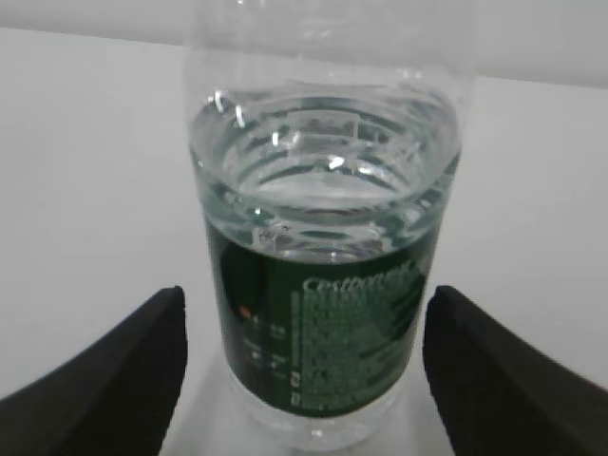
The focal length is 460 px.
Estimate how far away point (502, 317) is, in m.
0.182
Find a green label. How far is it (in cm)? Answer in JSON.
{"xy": [319, 334], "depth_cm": 10.4}
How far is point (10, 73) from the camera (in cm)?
36.3
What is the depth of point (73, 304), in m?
0.185
